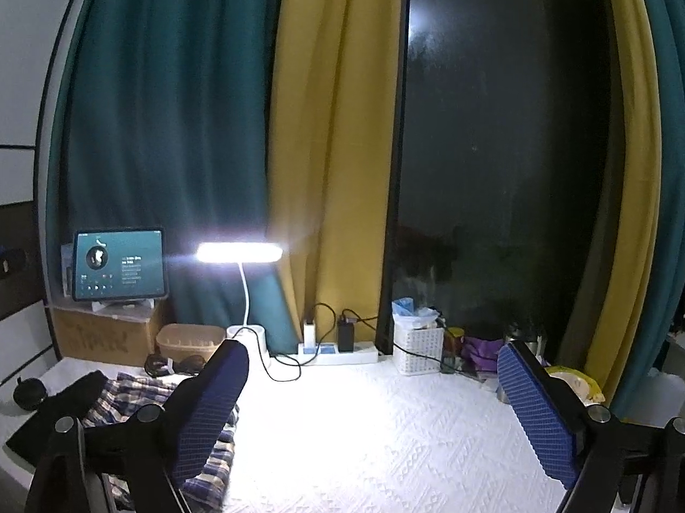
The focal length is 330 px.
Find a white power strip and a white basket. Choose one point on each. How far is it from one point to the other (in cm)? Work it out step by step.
White power strip: at (363, 354), depth ≈ 75.5 cm
White basket: at (425, 341), depth ≈ 69.8 cm
Gap in the image plane ≈ 14.6 cm
Depth gap = 75.5 - 69.8 = 5.7 cm
Total distance = √(gap in the image plane² + depth gap²) = √(14.6² + 5.7²) = 15.7 cm
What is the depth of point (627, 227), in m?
0.671
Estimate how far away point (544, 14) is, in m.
0.700
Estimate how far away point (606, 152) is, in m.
0.751
